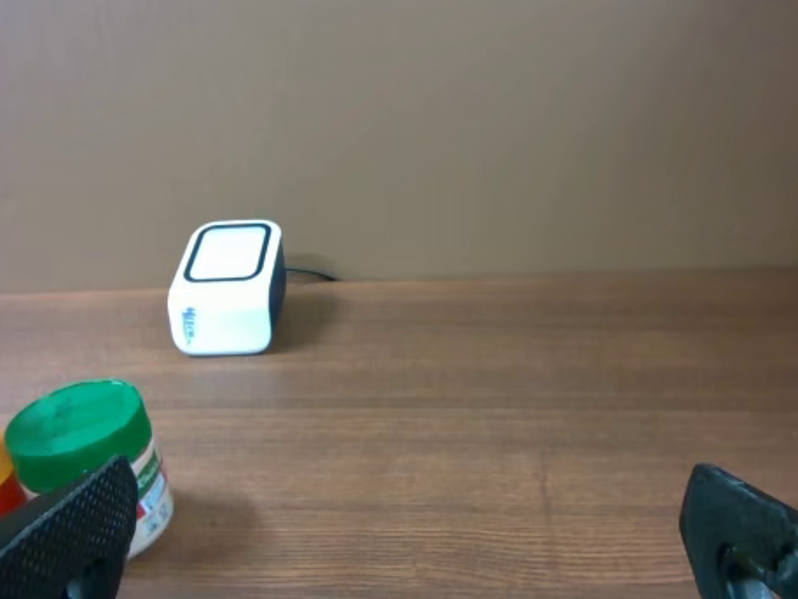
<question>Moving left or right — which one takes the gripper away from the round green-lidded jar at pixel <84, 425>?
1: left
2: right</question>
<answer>2</answer>
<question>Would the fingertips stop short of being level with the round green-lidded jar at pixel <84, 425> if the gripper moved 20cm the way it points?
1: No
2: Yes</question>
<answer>1</answer>
